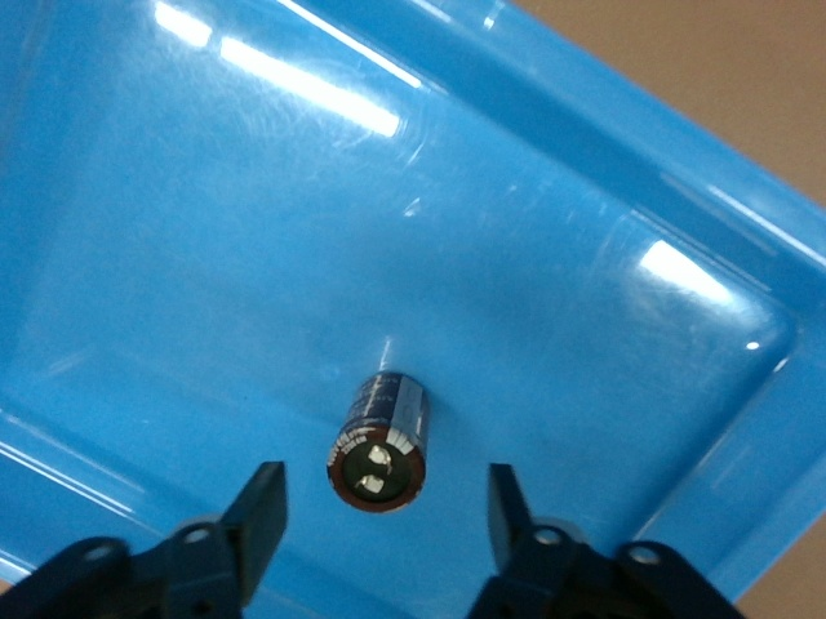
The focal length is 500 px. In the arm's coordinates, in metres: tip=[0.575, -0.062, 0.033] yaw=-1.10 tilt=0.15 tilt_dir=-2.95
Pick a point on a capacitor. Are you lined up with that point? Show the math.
Capacitor: at (377, 445)
Going straight down, the gripper lands at: (385, 504)
Gap right in the image ≈ 0.000 m
Gap up in the image ≈ 0.028 m
Image right, in the arm's axes = (cos(yaw), sin(yaw)) = (cos(-1.10), sin(-1.10)) = (0.454, -0.891)
Image up, in the arm's axes = (-sin(yaw), cos(yaw)) = (0.891, 0.454)
Move = gap right × image right + gap up × image up = 0.000 × (0.454, -0.891) + 0.028 × (0.891, 0.454) = (0.025, 0.013) m
New position = tip + move = (0.575, -0.062) + (0.025, 0.013) = (0.600, -0.049) m
Length of the move = √(0.025² + 0.013²) = 0.028 m
Lined up (within 0.02 m)? 0.028 ≥ 0.02, so no
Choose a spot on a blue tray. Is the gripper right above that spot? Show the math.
Blue tray: at (260, 194)
Going straight down, the gripper lands at: (385, 504)
Gap right in the image ≈ -0.044 m
Gap up in the image ≈ 0.100 m
Image right, in the arm's axes = (cos(yaw), sin(yaw)) = (cos(-1.10), sin(-1.10)) = (0.454, -0.891)
Image up, in the arm's axes = (-sin(yaw), cos(yaw)) = (0.891, 0.454)
Move = gap right × image right + gap up × image up = -0.044 × (0.454, -0.891) + 0.100 × (0.891, 0.454) = (0.069, 0.085) m
New position = tip + move = (0.575, -0.062) + (0.069, 0.085) = (0.644, 0.023) m
Length of the move = √(0.069² + 0.085²) = 0.109 m
Lined up (within 0.02 m)? 0.109 ≥ 0.02, so no
